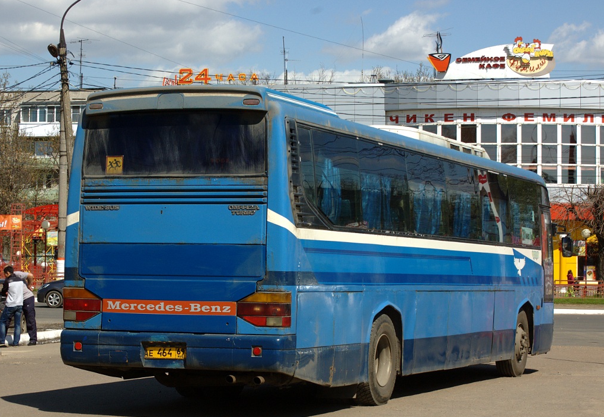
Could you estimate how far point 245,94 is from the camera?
905 centimetres

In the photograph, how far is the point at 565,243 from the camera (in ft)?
56.3

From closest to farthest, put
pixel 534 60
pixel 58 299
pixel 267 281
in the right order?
pixel 267 281, pixel 58 299, pixel 534 60

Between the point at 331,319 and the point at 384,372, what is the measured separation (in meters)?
1.71

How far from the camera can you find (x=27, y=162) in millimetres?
60657

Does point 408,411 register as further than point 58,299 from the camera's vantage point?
No

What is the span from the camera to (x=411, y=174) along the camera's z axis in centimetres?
1151

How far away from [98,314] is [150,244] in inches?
36.9

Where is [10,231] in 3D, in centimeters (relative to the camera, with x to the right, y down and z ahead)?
(-1686, 134, 5159)

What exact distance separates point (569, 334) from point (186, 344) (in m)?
17.8

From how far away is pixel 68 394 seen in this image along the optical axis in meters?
11.3

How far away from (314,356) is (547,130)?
139 feet

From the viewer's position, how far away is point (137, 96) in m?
9.44

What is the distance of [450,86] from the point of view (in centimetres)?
4901

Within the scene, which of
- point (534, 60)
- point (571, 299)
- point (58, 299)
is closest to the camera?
point (58, 299)

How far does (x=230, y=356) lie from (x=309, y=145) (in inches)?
92.6

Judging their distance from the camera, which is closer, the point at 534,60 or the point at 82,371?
the point at 82,371

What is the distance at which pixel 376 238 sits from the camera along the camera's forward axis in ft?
34.2

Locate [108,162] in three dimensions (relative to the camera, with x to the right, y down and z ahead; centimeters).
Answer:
(-206, -49, 951)

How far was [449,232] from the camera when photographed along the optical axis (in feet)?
40.9

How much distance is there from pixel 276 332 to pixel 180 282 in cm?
113

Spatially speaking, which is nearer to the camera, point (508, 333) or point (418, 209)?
point (418, 209)

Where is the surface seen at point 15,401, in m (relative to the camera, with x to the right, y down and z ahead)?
(-3.41, 2.30, 10.63)
